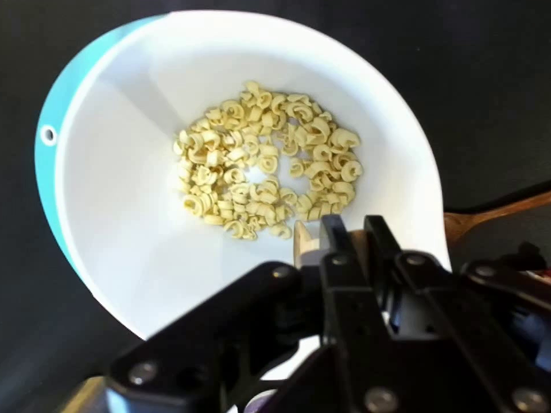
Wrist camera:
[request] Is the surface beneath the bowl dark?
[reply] Yes, it is dark.
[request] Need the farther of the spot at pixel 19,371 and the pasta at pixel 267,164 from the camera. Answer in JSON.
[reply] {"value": "spot at pixel 19,371"}
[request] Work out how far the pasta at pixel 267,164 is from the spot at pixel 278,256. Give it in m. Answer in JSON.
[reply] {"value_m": 0.097}
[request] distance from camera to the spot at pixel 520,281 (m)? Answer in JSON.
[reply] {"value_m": 0.114}
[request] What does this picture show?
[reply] A black robotic gripper reaches over a white bowl with a light blue handle that has small, pale curled pasta pieces in it, on a dark surface.
